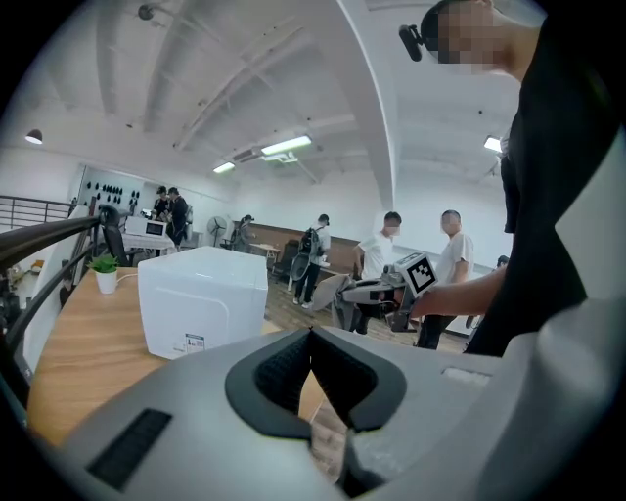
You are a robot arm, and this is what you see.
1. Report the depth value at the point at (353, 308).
1.0 ft
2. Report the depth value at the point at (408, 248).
8.7 ft
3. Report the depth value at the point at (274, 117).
7.6 ft
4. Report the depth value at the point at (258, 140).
10.1 ft
